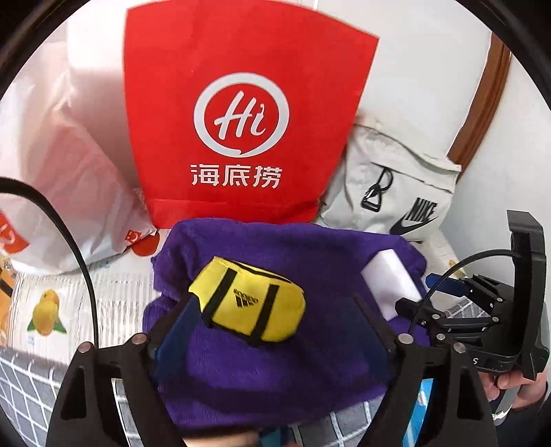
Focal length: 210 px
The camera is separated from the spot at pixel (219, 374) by 16.3 cm.
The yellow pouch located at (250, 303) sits 19.6 cm from the camera.
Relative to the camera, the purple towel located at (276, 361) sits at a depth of 18.3 cm.
